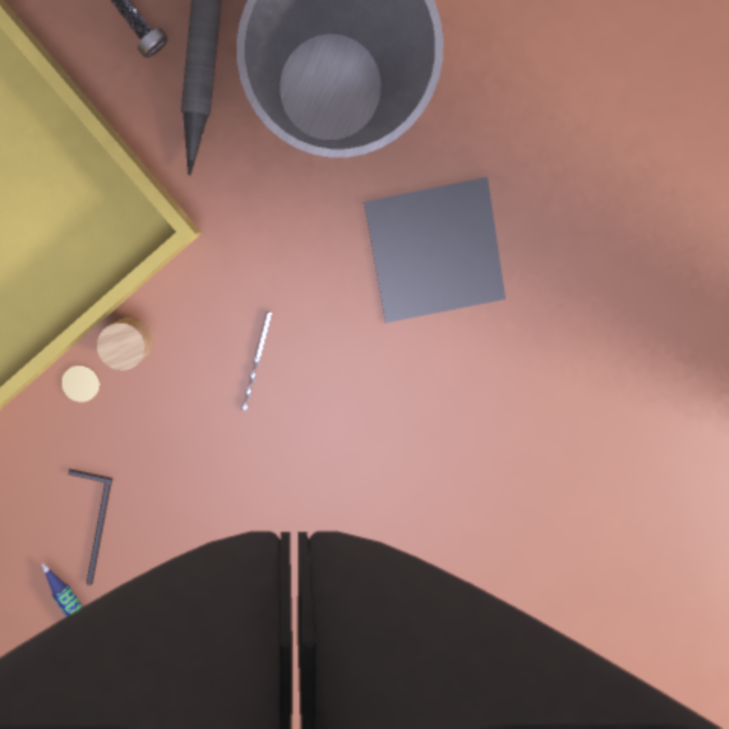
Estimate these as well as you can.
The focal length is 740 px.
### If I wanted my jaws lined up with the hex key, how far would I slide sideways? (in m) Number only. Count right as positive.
-0.102

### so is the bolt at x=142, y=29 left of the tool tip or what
yep

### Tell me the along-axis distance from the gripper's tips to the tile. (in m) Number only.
0.286

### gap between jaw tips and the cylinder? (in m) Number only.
0.278

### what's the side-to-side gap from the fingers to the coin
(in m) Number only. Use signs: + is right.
-0.109

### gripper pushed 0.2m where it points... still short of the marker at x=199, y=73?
yep

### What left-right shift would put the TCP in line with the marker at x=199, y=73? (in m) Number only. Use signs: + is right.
-0.041

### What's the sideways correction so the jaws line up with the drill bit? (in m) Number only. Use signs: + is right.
-0.015

